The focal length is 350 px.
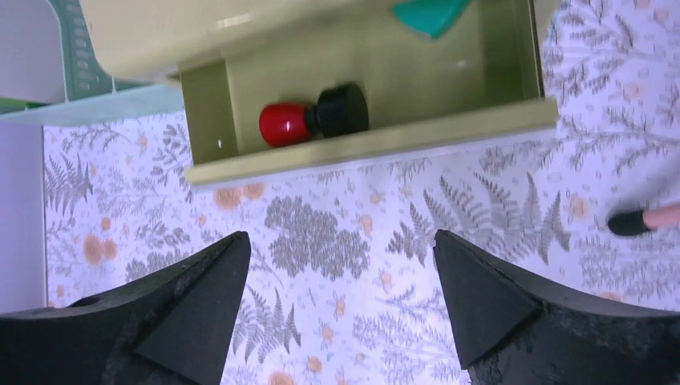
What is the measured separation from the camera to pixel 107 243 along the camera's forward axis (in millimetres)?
512

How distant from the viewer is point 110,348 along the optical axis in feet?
0.204

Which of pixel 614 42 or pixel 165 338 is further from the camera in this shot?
pixel 614 42

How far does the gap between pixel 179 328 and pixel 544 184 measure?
294 millimetres

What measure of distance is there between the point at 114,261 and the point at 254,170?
0.408 m

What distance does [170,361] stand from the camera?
0.272ft

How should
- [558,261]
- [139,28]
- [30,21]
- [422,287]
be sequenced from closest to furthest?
[139,28] < [558,261] < [422,287] < [30,21]

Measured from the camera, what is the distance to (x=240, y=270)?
13.7 cm

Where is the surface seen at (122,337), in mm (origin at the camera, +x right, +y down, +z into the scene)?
(-42, 27, 65)

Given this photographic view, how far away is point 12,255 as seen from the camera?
599mm

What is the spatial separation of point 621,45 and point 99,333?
0.354 metres

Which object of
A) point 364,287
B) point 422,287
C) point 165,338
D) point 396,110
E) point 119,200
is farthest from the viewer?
point 119,200

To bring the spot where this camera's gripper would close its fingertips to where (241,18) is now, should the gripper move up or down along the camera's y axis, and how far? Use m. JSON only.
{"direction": "up", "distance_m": 0.114}

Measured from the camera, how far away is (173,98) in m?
0.366

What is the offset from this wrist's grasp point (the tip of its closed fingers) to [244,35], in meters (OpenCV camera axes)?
(-0.055, -0.109, 0.045)

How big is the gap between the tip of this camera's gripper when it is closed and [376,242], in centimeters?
20.4

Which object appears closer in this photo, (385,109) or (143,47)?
(143,47)

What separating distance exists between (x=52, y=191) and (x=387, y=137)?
2.014 ft

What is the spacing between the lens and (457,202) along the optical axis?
31.6 centimetres

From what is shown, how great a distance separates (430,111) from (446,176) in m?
0.091

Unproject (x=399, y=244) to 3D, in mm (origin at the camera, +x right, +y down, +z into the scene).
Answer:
(55, 47, 340)

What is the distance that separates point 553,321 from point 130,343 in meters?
0.082

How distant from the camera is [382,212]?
0.344 metres

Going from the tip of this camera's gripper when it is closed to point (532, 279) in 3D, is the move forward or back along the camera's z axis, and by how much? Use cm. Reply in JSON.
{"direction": "back", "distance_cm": 5.9}

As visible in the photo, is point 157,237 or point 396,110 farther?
point 157,237

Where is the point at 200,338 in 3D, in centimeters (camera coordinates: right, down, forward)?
(-4.2, 4.1, 10.0)

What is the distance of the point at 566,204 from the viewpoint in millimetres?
283
